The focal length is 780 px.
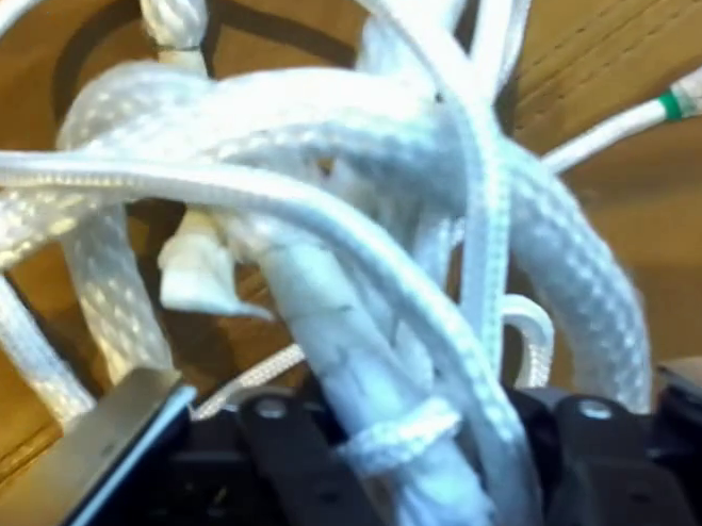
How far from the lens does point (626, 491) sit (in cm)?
10.3

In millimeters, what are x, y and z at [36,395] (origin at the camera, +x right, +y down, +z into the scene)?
(-98, 42, 233)

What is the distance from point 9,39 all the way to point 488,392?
0.174 meters

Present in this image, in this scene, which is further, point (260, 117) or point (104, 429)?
point (260, 117)

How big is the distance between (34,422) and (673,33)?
0.217m

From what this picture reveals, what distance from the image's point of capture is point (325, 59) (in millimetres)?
225

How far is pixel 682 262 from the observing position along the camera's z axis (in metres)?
0.238

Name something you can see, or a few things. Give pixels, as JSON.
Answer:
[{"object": "green band", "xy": [671, 105]}]

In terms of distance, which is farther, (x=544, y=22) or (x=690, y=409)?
(x=544, y=22)

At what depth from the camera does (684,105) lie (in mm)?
230

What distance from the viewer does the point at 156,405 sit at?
125 millimetres

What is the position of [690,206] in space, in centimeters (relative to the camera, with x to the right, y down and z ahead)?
(9.3, -1.6, 23.6)

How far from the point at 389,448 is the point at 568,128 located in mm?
134

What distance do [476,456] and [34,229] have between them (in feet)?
0.305

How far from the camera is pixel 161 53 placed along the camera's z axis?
0.221 m

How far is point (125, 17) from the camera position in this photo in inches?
8.70

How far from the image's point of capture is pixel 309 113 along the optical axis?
14.5 cm

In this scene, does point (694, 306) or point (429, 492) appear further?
point (694, 306)
